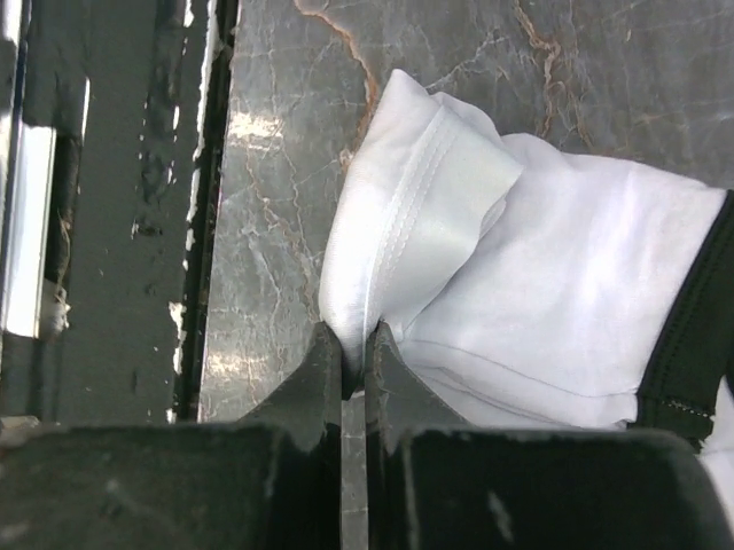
The depth of the spot at pixel (72, 226) is one hundred sixty-four millimetres.
The metal rail at pixel (26, 228) appears at a camera distance of one hundred sixty-one millimetres.
The camera depth at the spot at pixel (297, 295) is one hundred seventy-one millimetres.
By my estimate, the spot at pixel (586, 160) is one hundred sixty-four millimetres from the camera.
